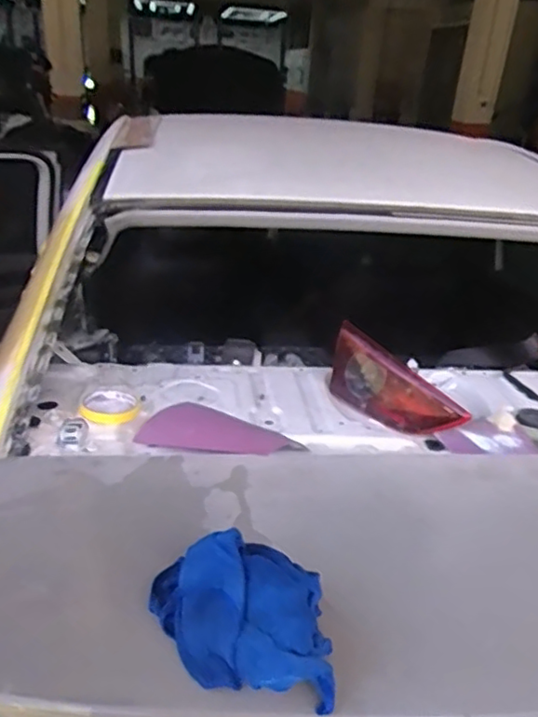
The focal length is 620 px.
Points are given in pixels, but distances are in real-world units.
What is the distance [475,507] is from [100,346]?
2.541 ft

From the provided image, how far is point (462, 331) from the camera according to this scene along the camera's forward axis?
2289mm

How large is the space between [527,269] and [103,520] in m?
1.892

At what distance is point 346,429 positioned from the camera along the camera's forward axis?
0.934 metres

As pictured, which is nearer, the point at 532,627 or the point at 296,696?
the point at 296,696

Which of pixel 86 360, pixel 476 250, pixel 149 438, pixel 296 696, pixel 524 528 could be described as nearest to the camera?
pixel 296 696

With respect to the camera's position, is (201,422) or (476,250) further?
(476,250)

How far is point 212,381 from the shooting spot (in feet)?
3.452

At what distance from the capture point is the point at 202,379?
1.058 meters

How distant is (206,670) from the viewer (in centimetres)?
41.1

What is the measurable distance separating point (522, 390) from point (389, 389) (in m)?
0.292

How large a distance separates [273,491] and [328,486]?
0.204ft

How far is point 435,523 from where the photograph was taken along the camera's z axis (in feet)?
1.983

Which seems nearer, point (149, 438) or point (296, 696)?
point (296, 696)

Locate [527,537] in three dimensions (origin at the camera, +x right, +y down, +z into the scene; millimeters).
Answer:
(254, 177, 588)

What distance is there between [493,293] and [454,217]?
39.21 inches

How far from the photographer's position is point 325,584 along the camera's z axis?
0.503m

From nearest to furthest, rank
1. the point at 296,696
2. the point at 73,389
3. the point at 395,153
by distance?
the point at 296,696 < the point at 73,389 < the point at 395,153

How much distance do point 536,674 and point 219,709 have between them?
0.231 m

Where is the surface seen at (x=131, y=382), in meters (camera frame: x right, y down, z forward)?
(-0.232, 0.043, 1.044)

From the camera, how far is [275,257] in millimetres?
2501

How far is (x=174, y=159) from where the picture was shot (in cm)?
142.5

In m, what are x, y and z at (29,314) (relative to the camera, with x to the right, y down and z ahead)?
(-0.383, -0.066, 1.003)
